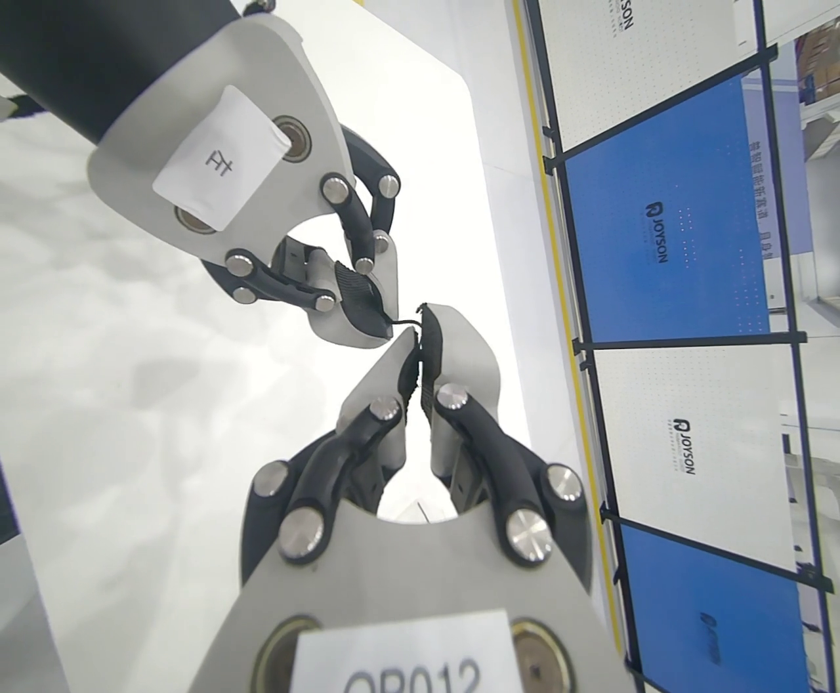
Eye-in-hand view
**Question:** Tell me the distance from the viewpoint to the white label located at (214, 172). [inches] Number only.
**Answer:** 3.4

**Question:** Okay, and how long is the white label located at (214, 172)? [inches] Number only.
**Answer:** 1.5

